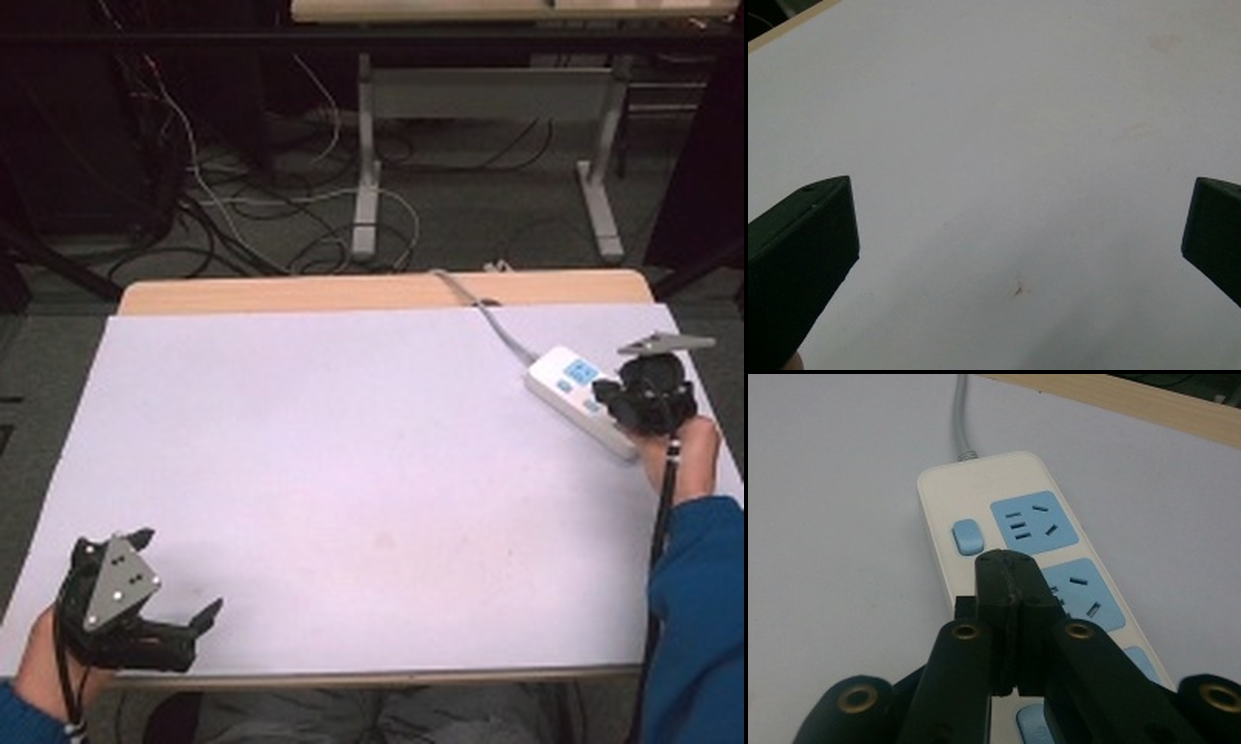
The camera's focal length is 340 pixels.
Estimate, in the real 3D scene, the distance from pixel 1052,493 to the small blue switch located at 967,538.
2.1 inches
Please determine whether pixel 1204,524 is closer to the camera than pixel 1054,653. Reply YES or NO.
NO
Distance of the small blue switch located at 967,538 from the lens?
6.0 inches
Judging from the image, how far is pixel 1115,415 from pixel 1204,524?
4.4 inches
i need the depth for pixel 880,442
9.1 inches
Work out how far pixel 1115,415 is from the camera's viewpoint.
10.5 inches
